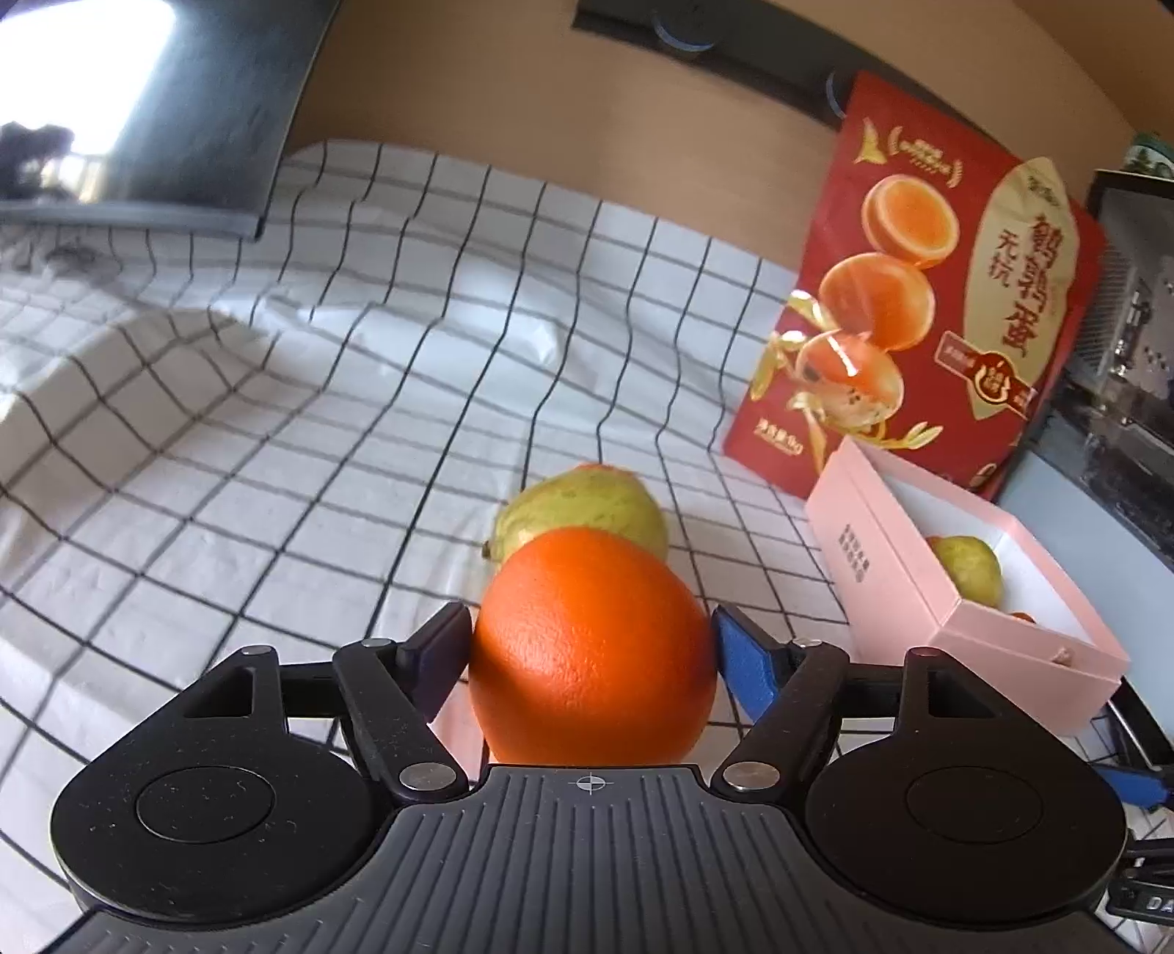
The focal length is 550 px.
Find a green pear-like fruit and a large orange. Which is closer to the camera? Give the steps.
Green pear-like fruit: at (579, 505), depth ≈ 19.9 cm
Large orange: at (590, 646), depth ≈ 11.8 cm
Depths: 11.8 < 19.9
Answer: large orange
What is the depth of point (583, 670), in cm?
11.6
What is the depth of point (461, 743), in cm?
15.5
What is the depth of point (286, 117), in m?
0.24
